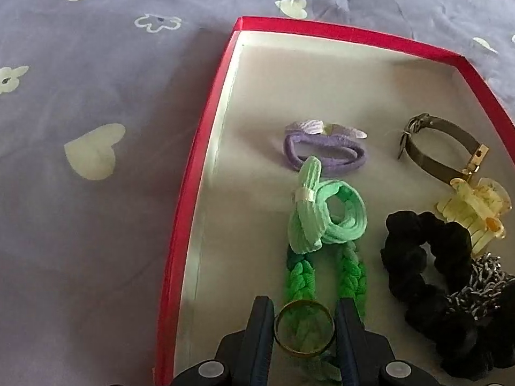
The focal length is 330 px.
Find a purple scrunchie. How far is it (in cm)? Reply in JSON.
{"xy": [352, 152], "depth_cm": 18.6}
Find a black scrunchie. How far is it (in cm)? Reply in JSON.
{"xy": [468, 356], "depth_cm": 11.6}
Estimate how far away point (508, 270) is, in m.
0.162
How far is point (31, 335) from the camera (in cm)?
9.6
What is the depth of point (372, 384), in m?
0.075
